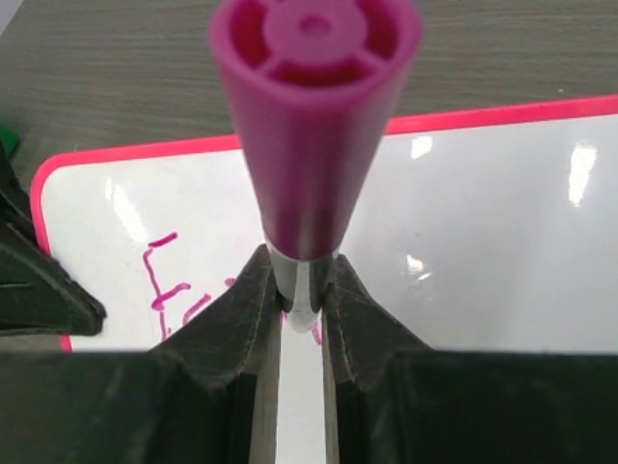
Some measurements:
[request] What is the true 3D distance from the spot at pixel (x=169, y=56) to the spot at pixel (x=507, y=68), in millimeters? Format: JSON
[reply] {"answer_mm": 326}
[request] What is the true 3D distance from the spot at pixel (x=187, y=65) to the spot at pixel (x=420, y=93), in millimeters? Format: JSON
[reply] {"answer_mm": 239}
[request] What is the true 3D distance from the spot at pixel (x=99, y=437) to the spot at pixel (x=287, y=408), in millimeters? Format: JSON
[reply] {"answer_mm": 216}
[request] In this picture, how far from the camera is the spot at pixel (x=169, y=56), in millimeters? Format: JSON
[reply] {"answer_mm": 540}
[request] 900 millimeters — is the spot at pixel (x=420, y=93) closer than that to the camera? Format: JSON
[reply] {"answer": true}
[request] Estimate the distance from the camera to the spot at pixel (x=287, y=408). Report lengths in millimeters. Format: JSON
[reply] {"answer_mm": 239}
